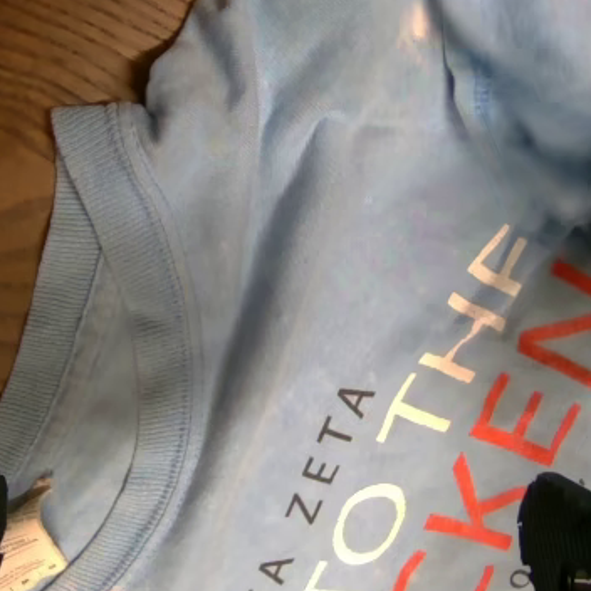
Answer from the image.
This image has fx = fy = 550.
- What's the fingertip-to-target distance if the target is the small beige neck label? Report lengths in mm. Reply in plain English.
- Close to 121 mm.
